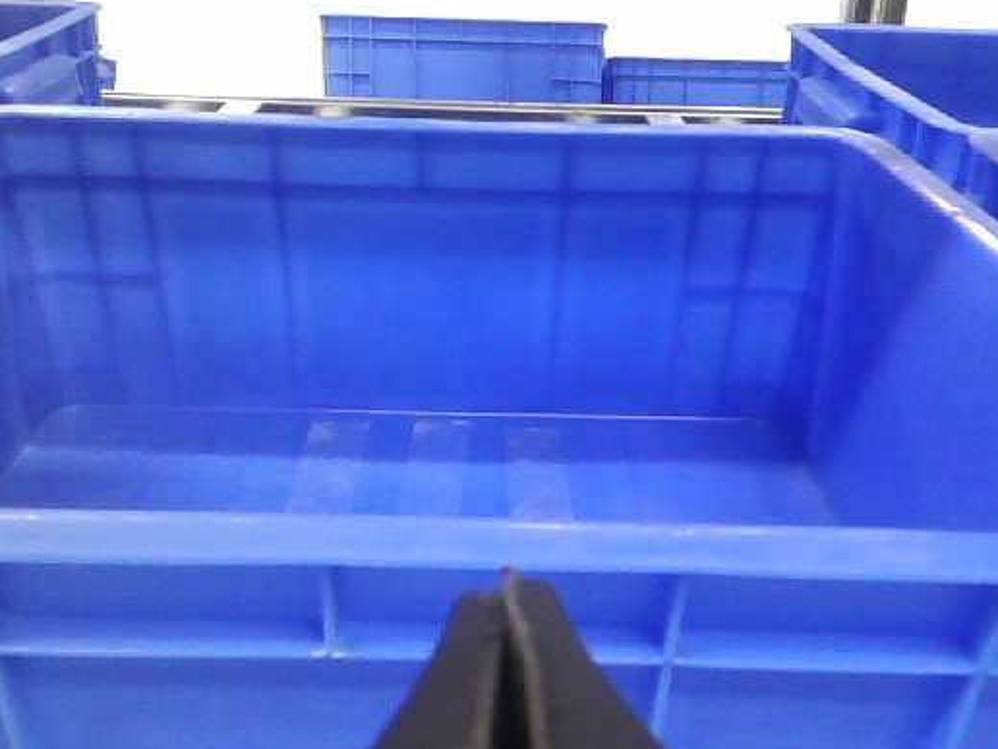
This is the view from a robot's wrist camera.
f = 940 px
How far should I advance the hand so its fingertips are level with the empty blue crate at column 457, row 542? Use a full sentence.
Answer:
The along-axis distance from the fingertips to the empty blue crate at column 457, row 542 works out to 5.5 cm.
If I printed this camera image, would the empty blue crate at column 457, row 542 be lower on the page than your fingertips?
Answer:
No.
